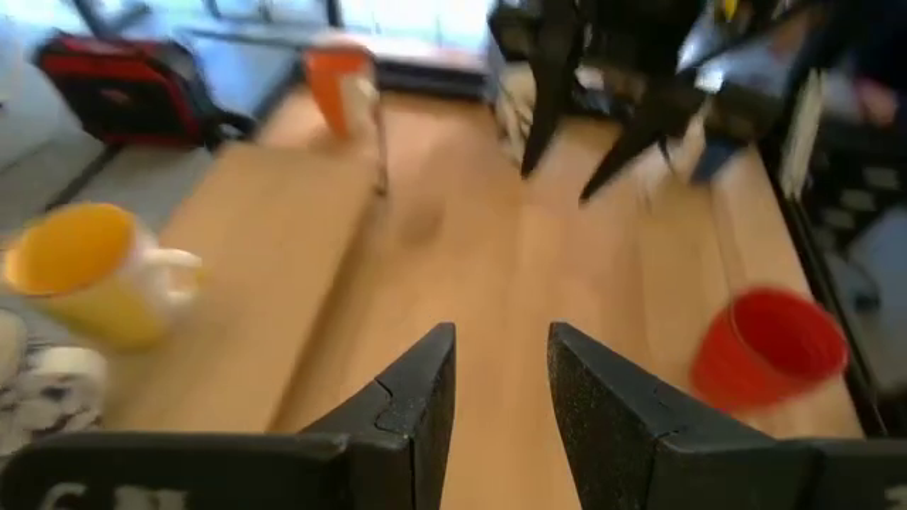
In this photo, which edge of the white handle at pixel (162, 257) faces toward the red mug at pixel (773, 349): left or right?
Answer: Right.
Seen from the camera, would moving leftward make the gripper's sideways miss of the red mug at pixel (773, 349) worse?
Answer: Yes.
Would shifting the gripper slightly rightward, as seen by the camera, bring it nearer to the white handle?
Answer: No.
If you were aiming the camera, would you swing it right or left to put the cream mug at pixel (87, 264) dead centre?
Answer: Left.
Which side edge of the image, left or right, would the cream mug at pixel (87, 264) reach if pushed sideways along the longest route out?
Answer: Right.
